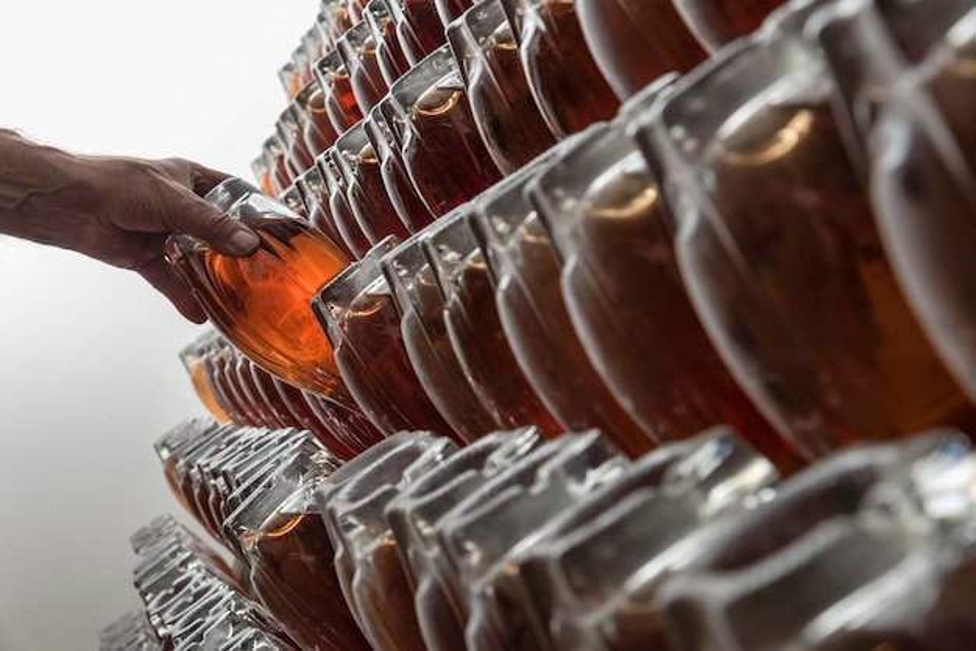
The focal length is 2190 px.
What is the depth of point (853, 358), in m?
0.915
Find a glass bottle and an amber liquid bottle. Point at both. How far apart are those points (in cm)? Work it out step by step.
Glass bottle: at (640, 292), depth ≈ 99.6 cm
Amber liquid bottle: at (267, 288), depth ≈ 152.6 cm
Gap in the image plane ≈ 22.3 cm
Depth gap = 152.6 - 99.6 = 53.0 cm
Straight-line distance = √(gap in the image plane² + depth gap²) = √(22.3² + 53.0²) = 57.5 cm
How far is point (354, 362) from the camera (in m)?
1.358
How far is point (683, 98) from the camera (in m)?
0.921
